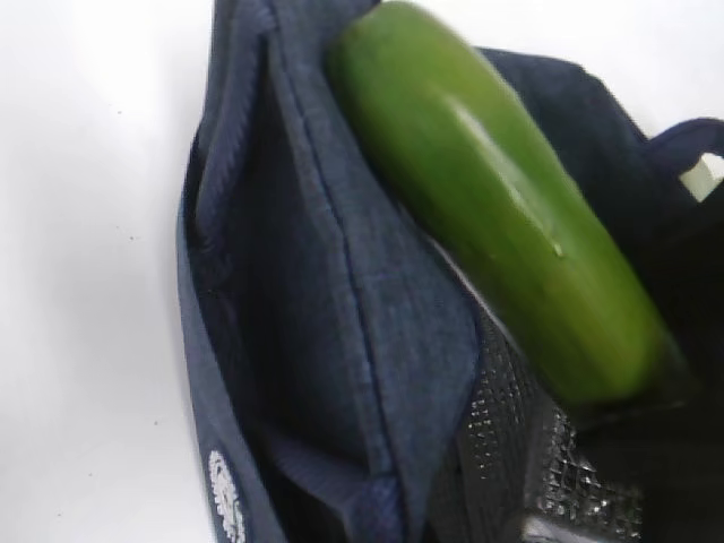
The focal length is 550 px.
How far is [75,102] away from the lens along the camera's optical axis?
0.571 ft

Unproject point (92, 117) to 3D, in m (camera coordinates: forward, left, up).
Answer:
(0.174, 0.084, 0.042)

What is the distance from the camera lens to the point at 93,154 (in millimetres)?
172

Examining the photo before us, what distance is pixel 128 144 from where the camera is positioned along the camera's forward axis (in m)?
0.175

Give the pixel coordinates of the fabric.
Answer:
[339,284]

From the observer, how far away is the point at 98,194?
171 mm

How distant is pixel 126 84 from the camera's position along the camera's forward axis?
17.8 cm

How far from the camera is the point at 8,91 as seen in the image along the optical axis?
169 millimetres

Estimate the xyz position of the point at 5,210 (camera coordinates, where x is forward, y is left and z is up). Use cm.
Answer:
(16.4, 10.4, 1.2)

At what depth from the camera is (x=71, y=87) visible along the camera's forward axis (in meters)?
0.174

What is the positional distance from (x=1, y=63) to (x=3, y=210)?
4.6 cm

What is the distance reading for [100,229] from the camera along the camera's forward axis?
17.0cm
